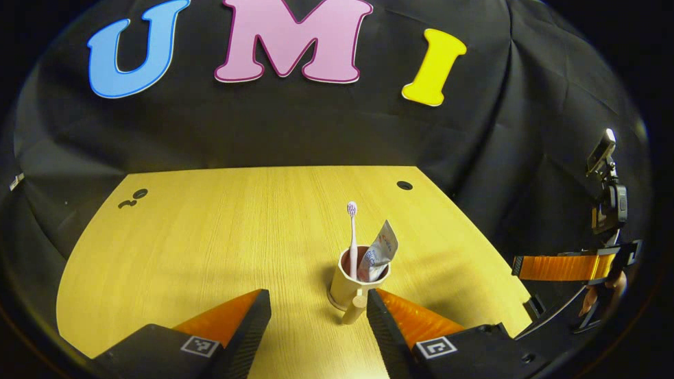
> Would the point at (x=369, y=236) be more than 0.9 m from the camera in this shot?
No.
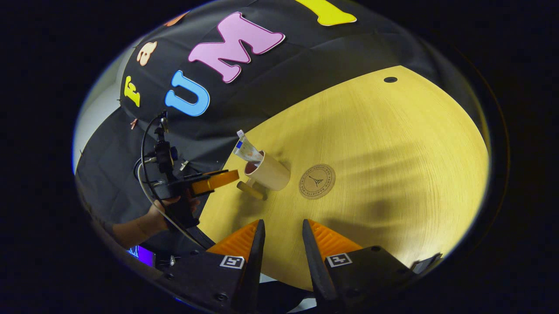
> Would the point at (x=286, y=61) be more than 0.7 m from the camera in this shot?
No.
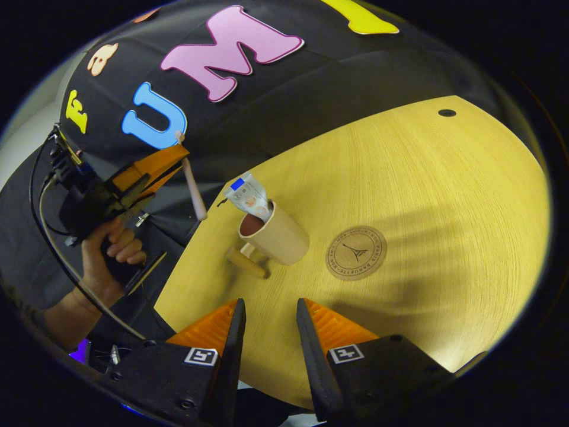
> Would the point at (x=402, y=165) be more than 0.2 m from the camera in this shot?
Yes.
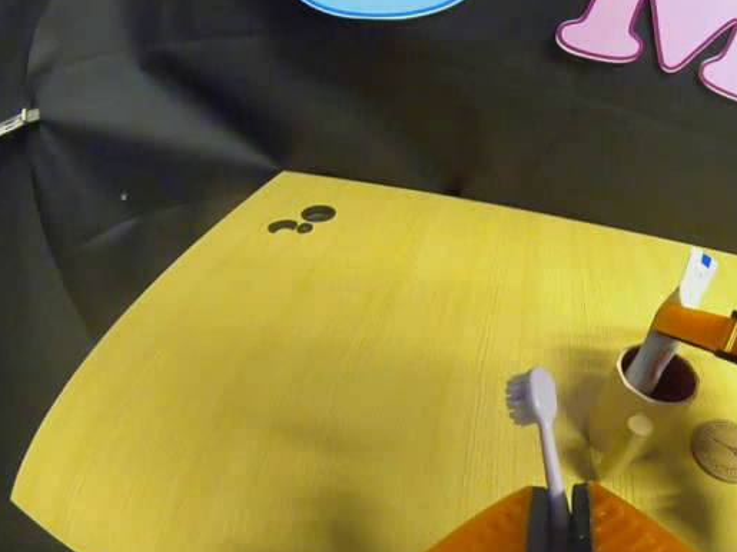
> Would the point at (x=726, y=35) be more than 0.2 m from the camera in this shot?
Yes.
